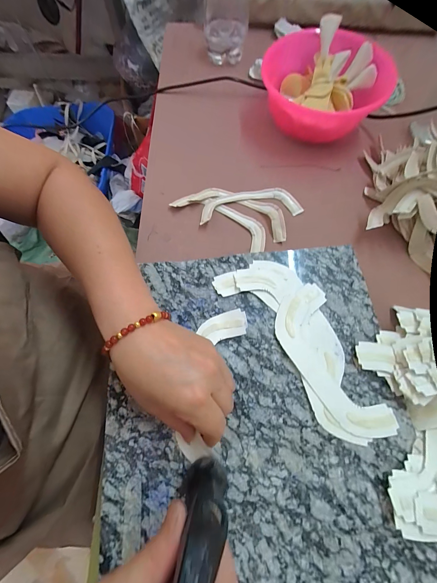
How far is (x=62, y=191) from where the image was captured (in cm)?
24.6

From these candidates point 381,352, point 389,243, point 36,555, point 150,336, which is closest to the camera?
point 150,336

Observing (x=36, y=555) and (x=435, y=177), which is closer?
(x=435, y=177)

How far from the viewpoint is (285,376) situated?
265 mm

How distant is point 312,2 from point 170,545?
0.817 m

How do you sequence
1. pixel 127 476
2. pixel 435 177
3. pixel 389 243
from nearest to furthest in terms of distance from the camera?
pixel 127 476 → pixel 435 177 → pixel 389 243

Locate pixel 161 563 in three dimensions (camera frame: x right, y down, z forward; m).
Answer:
(-0.032, 0.153, 0.141)

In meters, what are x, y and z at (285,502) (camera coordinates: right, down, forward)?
(0.062, 0.193, 0.227)

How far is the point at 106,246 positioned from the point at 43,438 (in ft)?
0.669

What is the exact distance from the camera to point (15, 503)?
24.0cm

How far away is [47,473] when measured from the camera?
0.276m

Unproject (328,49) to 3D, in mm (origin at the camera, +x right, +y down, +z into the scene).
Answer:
(170, -371, 390)

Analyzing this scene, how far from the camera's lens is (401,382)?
9.80 inches

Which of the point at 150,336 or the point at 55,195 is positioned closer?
the point at 150,336

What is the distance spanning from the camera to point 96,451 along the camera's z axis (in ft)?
0.973

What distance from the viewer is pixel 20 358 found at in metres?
0.210

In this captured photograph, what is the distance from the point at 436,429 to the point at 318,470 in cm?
12.1

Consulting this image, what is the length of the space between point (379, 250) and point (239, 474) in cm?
34.9

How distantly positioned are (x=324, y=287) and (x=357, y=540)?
0.238m

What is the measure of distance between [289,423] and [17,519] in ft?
0.966

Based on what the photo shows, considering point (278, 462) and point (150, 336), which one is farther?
point (278, 462)

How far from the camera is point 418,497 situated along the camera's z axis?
21.5 centimetres

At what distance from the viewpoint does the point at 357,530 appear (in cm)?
22.0
